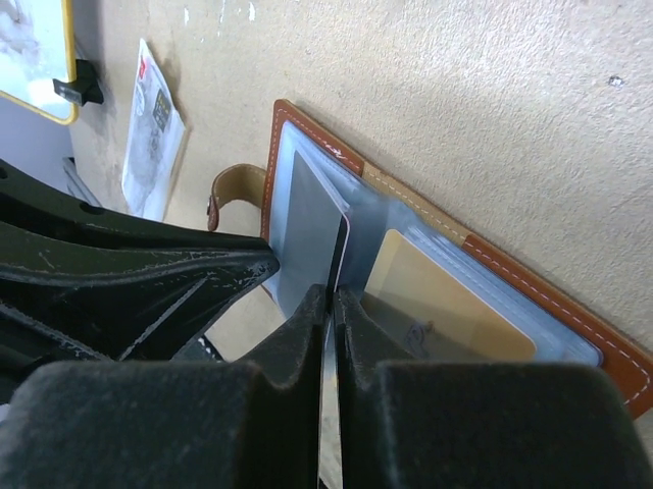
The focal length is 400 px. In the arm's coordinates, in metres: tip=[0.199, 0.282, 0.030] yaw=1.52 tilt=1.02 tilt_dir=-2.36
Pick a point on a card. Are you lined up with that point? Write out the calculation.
Card: pixel (311, 225)
Spot straight below the gripper: (367, 280)
Offset right in the image ≈ -0.017 m
Offset up in the image ≈ 0.022 m
Image right, in the arm's axes = (cos(yaw), sin(yaw)) = (cos(1.52), sin(1.52)) = (0.051, 0.999)
Image up, in the arm's axes = (-sin(yaw), cos(yaw)) = (-0.999, 0.051)
Move = offset right × image right + offset up × image up = -0.017 × (0.051, 0.999) + 0.022 × (-0.999, 0.051) = (-0.023, -0.016) m
New position = tip + move = (0.199, 0.282) + (-0.023, -0.016) = (0.176, 0.266) m
Distance to move = √((-0.023)² + (-0.016)²) = 0.028 m
Lined up (within 0.02 m)? 0.028 ≥ 0.02, so no
